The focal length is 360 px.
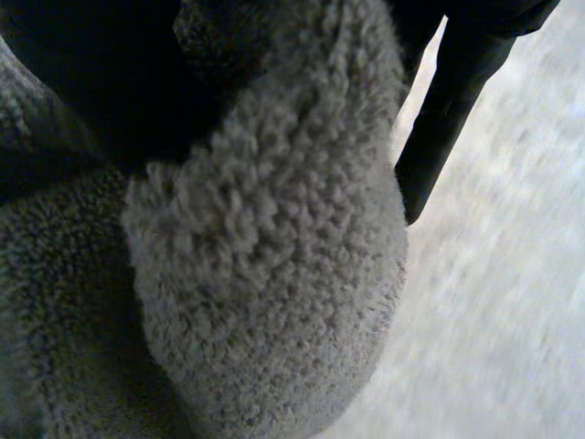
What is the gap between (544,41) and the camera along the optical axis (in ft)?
2.337

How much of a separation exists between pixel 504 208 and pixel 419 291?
220 millimetres

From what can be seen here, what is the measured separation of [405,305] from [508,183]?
0.960 ft

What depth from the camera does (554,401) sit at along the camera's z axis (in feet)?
1.737

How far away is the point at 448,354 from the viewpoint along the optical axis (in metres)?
0.513

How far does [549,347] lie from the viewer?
1.806 feet

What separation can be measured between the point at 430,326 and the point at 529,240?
0.240 m

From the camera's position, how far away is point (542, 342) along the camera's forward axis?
0.550 meters

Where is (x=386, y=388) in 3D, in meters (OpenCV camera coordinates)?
(0.131, 0.231, 0.483)

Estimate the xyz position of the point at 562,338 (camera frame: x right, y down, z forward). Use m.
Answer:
(0.428, 0.192, 0.559)

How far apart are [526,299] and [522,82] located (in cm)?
40.4

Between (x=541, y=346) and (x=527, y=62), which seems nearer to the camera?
(x=541, y=346)

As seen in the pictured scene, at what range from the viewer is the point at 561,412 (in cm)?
52.7

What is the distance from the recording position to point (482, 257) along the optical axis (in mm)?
564

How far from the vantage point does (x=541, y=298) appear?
0.569 m

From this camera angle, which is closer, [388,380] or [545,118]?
[388,380]
